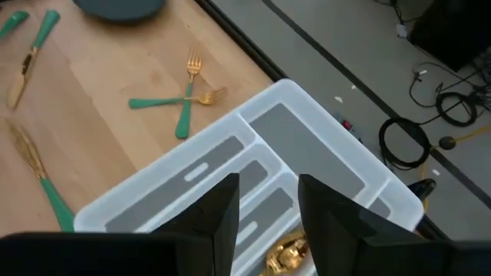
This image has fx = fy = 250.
Question: Suppose a toy car drives from the green handle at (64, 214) straight to the photo's left side. Does it have to cross the middle of the photo?
[1] yes
[2] no
Answer: 2

Question: A crop window starts centred on the image; to move it farther from the green handle, should it slide right or left?
[1] left
[2] right
Answer: 2

